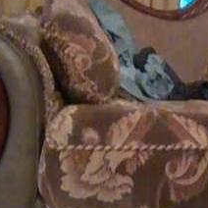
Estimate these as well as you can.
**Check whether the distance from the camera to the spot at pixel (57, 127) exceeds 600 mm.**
yes

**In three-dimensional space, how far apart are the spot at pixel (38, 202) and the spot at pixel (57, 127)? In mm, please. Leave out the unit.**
182

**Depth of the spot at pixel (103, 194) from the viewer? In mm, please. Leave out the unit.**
866

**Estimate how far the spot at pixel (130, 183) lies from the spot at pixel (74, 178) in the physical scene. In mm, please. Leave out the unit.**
147

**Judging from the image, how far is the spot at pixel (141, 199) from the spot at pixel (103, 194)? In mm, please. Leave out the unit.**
104

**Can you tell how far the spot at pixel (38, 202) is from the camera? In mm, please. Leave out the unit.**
961

